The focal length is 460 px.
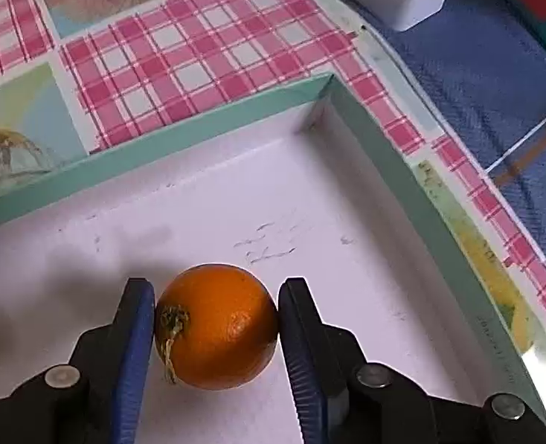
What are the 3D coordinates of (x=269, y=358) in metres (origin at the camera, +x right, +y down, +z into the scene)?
(0.000, 0.037, 0.120)

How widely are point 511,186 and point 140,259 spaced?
0.16 meters

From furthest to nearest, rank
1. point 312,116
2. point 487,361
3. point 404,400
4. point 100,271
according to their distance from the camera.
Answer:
point 312,116 > point 100,271 > point 487,361 > point 404,400

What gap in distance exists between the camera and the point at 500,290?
0.17 m

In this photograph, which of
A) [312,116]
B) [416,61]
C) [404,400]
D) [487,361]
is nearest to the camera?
[404,400]

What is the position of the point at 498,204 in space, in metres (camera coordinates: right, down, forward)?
(0.100, -0.006, 0.184)

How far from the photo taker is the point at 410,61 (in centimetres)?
20.6

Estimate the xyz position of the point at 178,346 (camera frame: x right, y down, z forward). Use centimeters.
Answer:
(-2.4, 3.2, 11.3)

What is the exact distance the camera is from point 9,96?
0.18 m

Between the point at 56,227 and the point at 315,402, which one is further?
the point at 56,227

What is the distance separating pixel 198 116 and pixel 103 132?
51mm

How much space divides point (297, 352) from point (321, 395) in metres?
0.02

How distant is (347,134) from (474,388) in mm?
105

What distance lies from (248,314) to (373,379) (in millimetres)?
42

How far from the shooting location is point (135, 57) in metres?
0.19

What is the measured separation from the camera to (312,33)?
20.3cm

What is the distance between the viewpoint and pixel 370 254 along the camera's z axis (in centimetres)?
16.8

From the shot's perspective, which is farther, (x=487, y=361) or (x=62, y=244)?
(x=62, y=244)

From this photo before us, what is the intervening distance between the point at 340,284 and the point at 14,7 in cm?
22.0

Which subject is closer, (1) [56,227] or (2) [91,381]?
(2) [91,381]

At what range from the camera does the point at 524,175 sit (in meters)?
0.19

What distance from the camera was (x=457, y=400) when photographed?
0.15 metres

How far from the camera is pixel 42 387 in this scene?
0.07m
